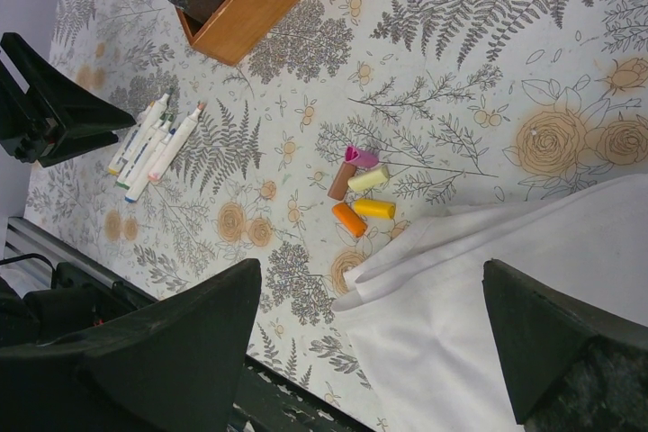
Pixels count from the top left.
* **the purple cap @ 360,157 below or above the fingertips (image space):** Above.
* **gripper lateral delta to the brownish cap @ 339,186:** 1.0 inches left.
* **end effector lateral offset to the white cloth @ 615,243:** 4.9 inches right.
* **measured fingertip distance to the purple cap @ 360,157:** 5.8 inches.
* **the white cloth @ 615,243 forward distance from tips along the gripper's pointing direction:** 1.4 inches.
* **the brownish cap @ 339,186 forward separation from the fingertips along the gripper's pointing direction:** 5.4 inches.
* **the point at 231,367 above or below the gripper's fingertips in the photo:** Below.
